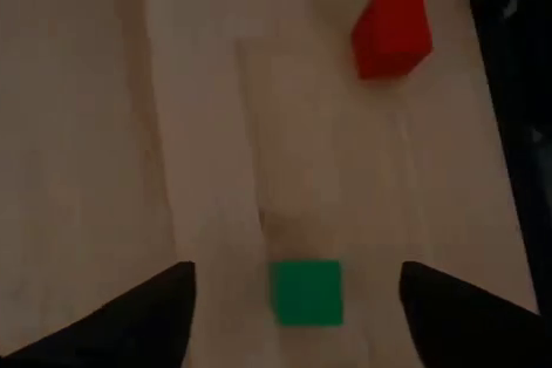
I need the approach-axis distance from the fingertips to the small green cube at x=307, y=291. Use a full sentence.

Depth-wise, along the approach, the small green cube at x=307, y=291 lies in front of the fingers by 5.4cm.

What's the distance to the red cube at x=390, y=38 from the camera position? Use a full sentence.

The camera is separated from the red cube at x=390, y=38 by 19.1cm.

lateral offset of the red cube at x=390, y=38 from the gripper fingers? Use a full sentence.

For the fingers to line up with the red cube at x=390, y=38, the hand should shift 5.2cm right.

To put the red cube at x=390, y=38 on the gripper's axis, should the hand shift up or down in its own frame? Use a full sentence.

In the end effector's frame, pointing straight at the red cube at x=390, y=38 requires the gripper to move up.

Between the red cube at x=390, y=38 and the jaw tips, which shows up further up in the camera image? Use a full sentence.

In the camera image, the red cube at x=390, y=38 appears further up.

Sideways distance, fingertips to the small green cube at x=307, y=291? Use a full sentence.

The left/right displacement of the small green cube at x=307, y=291 relative to the tool tip is 0.8cm right.

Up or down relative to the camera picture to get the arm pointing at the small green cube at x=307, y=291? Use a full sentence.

For the jaws to point directly at the small green cube at x=307, y=291, the camera frame direction is down.

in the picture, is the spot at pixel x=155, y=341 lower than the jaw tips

Yes.

